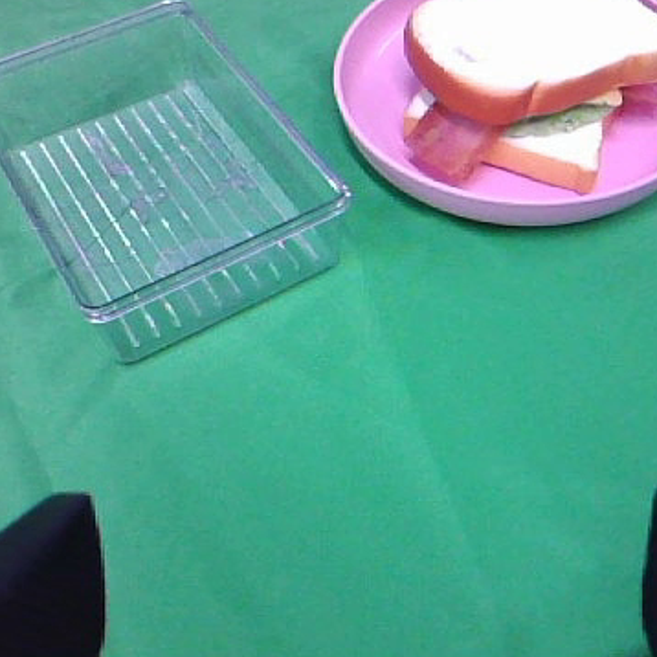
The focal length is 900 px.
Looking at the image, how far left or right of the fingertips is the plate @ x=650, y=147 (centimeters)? It's 15.8 cm to the right.
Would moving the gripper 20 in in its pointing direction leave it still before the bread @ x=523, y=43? no
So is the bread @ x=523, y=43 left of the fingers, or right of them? The bread @ x=523, y=43? right.
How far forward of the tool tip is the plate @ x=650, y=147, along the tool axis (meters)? About 0.390 m.
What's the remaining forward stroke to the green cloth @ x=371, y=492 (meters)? Around 0.231 m forward.
